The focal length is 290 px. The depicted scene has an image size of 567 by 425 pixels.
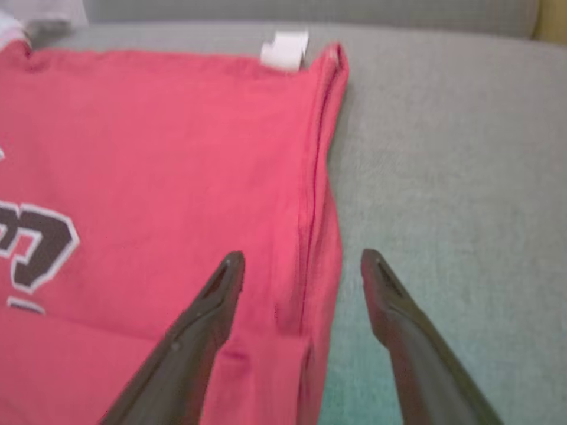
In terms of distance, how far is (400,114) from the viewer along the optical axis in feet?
0.693

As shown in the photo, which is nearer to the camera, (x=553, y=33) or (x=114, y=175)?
(x=114, y=175)

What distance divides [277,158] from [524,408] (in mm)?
190

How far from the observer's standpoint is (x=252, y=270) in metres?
0.157

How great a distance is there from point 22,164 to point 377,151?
251 mm

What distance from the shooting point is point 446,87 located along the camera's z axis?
224mm

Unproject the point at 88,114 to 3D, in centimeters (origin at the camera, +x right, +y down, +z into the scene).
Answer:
(-15.1, -7.6, 23.7)

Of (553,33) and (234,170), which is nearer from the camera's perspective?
(234,170)

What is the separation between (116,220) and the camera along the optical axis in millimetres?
186

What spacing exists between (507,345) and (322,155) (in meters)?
0.143

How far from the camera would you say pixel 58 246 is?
18.0 centimetres

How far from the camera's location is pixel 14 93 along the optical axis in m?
0.256

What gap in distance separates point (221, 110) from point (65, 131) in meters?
0.121

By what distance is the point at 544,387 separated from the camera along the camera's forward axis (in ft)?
0.411

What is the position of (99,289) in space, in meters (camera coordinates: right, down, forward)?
(-0.103, 0.043, 0.164)

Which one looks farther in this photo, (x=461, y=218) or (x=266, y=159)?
(x=266, y=159)

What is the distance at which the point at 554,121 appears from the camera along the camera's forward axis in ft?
0.666

